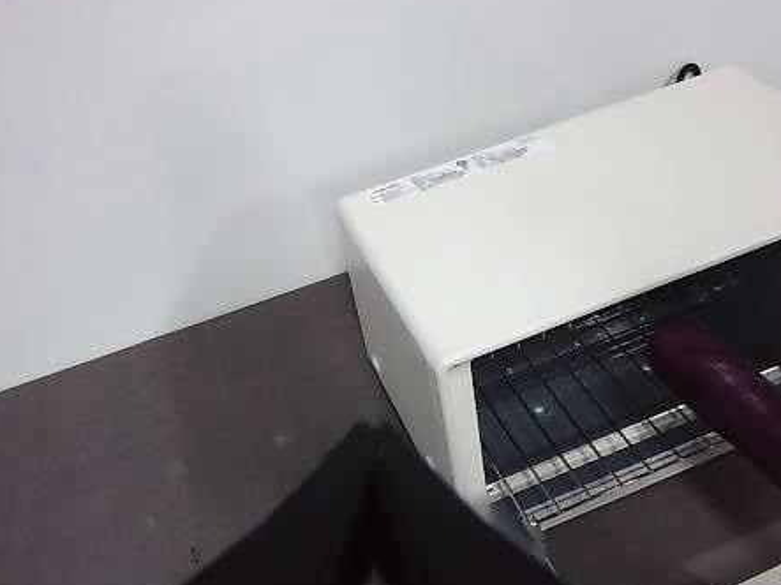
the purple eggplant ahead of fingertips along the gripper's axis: 309 millimetres
